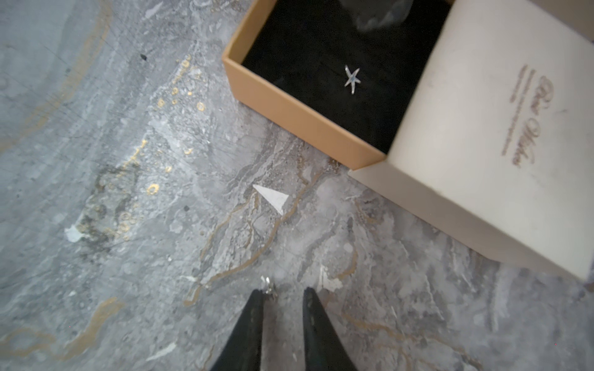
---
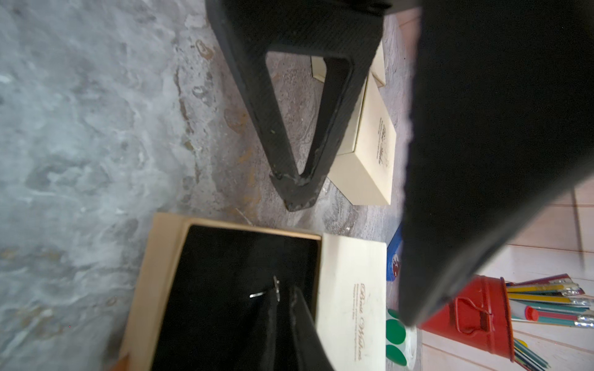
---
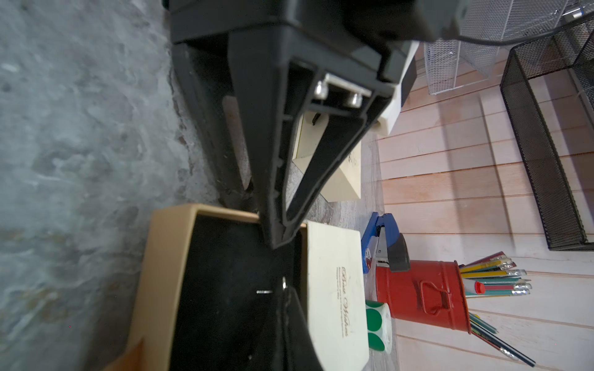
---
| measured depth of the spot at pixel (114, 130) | 8 centimeters. |
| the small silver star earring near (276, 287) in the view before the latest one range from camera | 9 centimeters. |
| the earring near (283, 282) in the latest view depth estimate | 10 centimeters. |
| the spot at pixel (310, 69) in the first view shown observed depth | 10 centimeters. |
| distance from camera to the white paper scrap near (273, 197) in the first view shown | 11 centimeters. |
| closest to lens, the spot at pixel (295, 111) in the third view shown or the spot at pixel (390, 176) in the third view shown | The spot at pixel (295, 111) in the third view shown. |
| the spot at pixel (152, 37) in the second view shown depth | 9 centimeters. |
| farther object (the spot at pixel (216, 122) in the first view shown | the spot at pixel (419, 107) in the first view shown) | The spot at pixel (216, 122) in the first view shown. |
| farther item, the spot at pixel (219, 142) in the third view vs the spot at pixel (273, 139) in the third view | The spot at pixel (219, 142) in the third view. |
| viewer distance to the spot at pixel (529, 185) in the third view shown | 43 centimeters. |
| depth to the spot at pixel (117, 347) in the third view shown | 7 centimeters. |
